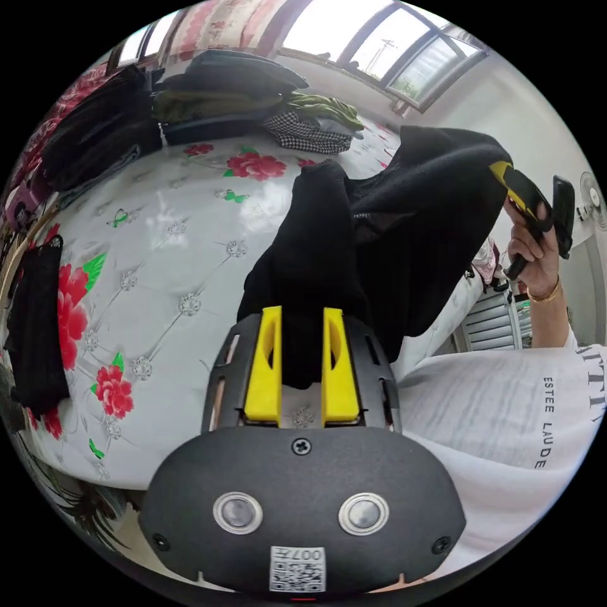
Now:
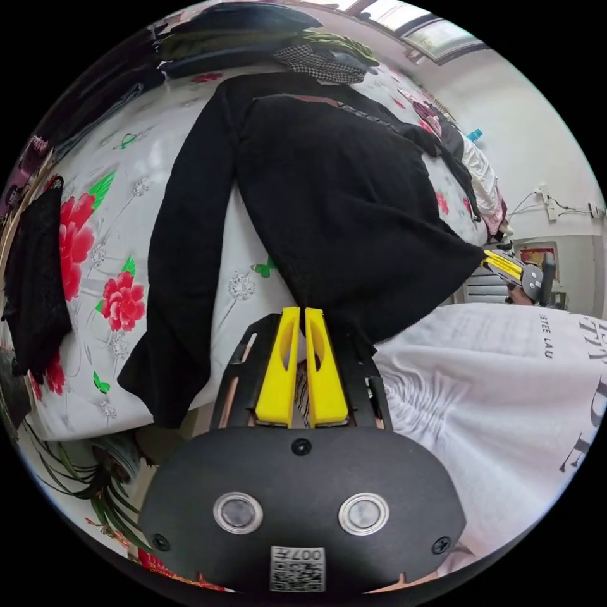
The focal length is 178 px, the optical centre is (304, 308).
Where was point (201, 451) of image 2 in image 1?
on the gripper
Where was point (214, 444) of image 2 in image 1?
on the gripper
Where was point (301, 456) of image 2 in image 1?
on the gripper
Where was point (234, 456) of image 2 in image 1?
on the gripper
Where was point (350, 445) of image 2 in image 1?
on the gripper
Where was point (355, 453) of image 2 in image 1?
on the gripper
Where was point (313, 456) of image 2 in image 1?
on the gripper
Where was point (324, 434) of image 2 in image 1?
on the gripper
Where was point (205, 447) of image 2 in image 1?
on the gripper
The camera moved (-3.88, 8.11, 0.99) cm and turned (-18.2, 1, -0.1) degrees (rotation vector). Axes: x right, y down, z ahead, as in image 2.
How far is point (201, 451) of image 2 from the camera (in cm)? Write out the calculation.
Same point in image 1: it moves with the camera, so can't triangulate
Depth by eye ≈ 4.0 cm
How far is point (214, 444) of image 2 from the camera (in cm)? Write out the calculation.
Same point in image 1: it moves with the camera, so can't triangulate
Depth by eye ≈ 4.3 cm
